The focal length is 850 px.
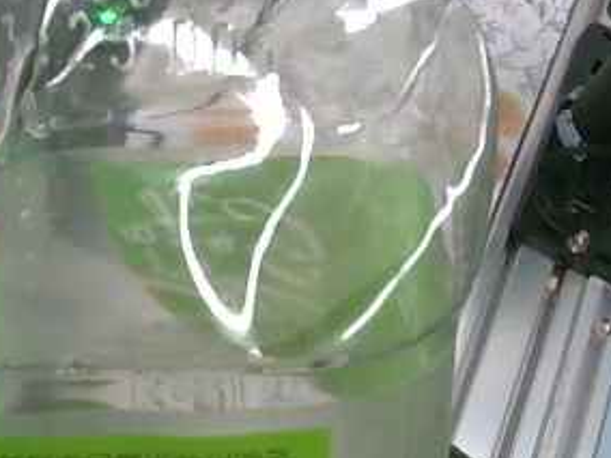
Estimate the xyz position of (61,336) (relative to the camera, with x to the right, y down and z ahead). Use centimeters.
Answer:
(-2.0, 0.9, 6.6)

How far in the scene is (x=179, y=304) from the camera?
0.066m

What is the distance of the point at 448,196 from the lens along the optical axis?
0.076 m

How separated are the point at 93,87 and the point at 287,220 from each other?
21 mm

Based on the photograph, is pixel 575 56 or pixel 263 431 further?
pixel 575 56

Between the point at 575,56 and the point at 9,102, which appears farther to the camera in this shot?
the point at 575,56

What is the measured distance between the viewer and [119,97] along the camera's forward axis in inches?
2.83

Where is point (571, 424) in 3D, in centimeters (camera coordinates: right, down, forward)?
(13.5, 10.1, 44.1)

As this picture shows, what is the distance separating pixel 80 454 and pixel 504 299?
425 millimetres

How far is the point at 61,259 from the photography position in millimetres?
67

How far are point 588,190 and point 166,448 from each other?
48.5 centimetres

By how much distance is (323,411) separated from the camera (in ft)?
0.223

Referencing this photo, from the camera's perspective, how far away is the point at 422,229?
0.238ft

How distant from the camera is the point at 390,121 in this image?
0.075m

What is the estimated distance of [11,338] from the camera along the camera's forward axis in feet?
0.216

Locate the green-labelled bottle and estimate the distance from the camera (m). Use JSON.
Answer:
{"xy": [171, 321], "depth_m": 0.066}

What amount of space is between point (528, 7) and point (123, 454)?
59.5 centimetres
